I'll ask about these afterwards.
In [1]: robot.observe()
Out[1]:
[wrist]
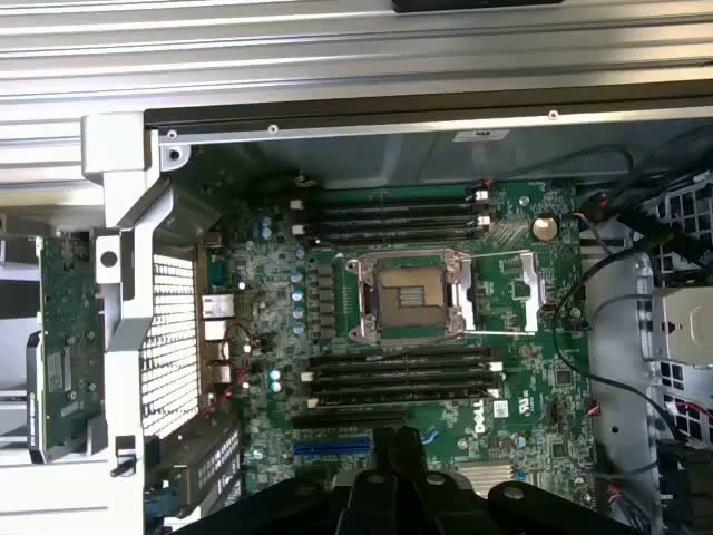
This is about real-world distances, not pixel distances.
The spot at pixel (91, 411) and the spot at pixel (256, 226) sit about 195 millimeters from each other.
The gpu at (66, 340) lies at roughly 314 millimeters from the camera.
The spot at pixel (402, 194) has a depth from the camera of 361 millimeters.
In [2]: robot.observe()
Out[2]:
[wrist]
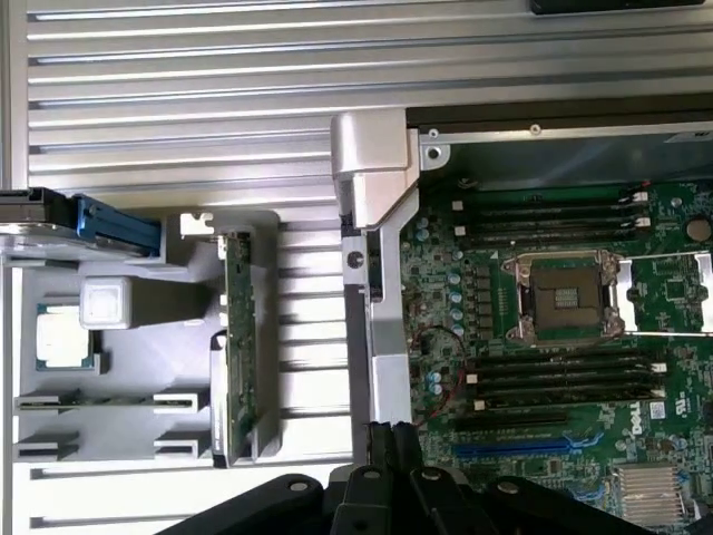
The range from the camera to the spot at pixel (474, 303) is 357 millimeters.
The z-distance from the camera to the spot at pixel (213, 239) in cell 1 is 339 millimeters.
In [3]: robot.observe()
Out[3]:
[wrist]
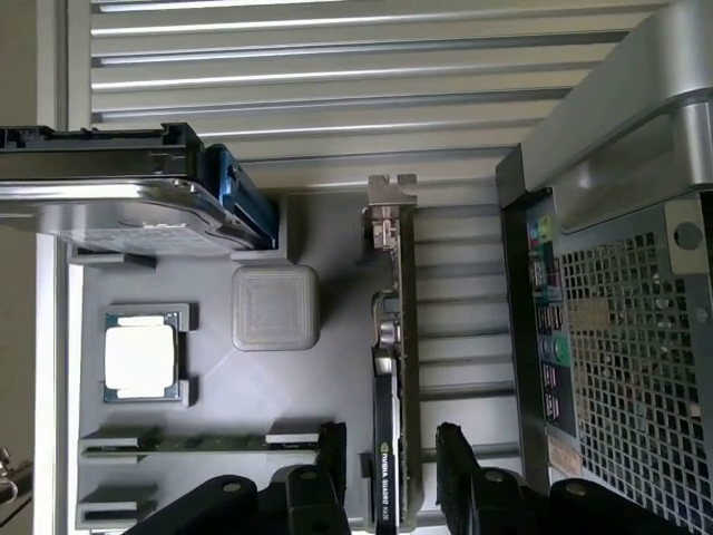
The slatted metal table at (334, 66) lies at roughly 308 millimeters from the camera.
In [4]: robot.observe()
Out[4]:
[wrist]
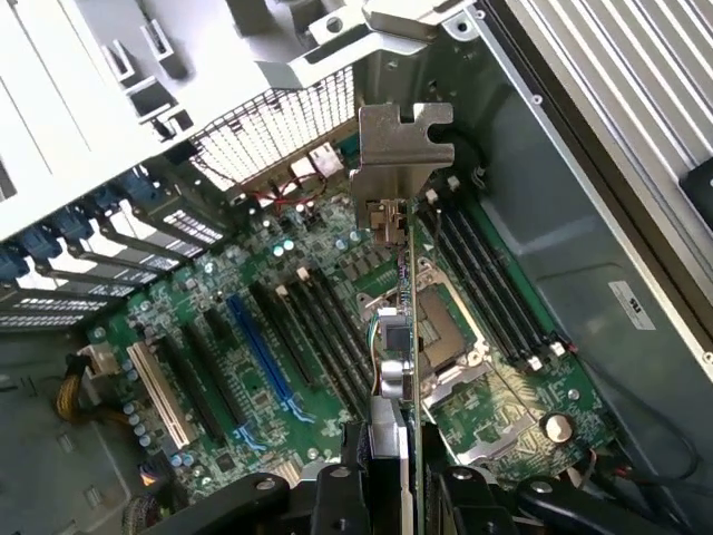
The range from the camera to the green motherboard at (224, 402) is 331 millimeters.
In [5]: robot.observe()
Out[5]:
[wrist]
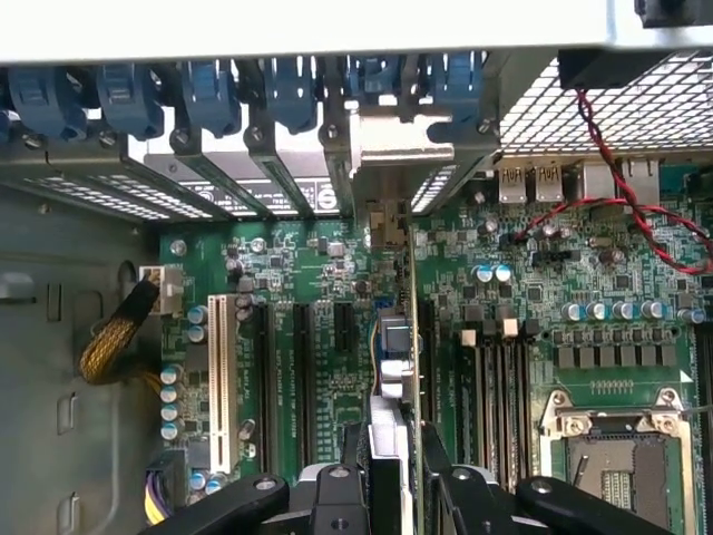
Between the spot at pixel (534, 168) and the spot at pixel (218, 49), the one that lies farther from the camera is the spot at pixel (534, 168).
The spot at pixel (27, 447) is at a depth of 146 millimeters.
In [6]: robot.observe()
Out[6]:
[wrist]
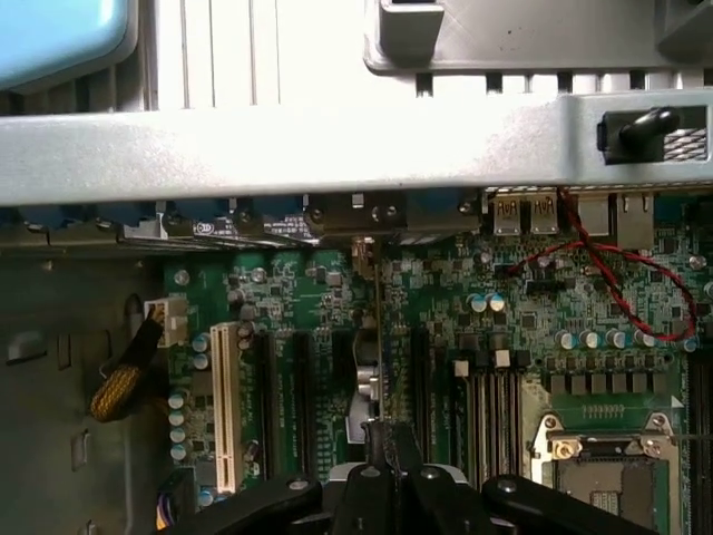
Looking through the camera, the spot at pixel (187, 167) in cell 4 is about 262 millimeters away.
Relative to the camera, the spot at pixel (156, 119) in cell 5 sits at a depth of 111 millimeters.
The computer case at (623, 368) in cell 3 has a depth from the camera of 188 millimeters.
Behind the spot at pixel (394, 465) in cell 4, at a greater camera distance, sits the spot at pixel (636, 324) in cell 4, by 115 millimeters.
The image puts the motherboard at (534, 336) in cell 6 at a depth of 230 millimeters.
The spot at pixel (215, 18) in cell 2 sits 395 millimeters from the camera.
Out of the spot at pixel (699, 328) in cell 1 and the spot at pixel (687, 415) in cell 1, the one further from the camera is the spot at pixel (687, 415) in cell 1.
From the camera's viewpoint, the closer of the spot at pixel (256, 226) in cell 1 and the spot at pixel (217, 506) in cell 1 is the spot at pixel (217, 506) in cell 1.
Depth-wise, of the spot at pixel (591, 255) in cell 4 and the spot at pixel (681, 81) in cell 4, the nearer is the spot at pixel (591, 255) in cell 4.
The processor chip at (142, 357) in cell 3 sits 268 millimeters from the camera.
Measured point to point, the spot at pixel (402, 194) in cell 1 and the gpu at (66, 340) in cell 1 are 277 millimeters apart.
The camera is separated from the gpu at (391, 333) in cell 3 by 212 millimeters.
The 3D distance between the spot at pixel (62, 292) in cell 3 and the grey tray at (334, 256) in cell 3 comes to 185 millimeters.
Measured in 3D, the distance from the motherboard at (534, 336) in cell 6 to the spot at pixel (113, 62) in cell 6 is 267 millimeters.
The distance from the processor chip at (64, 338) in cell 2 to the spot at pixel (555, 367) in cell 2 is 400 millimeters.
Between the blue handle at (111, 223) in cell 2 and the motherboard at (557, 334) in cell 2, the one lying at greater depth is the motherboard.
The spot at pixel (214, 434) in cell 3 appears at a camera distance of 278 millimeters.
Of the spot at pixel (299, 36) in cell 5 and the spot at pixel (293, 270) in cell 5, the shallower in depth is the spot at pixel (299, 36) in cell 5.
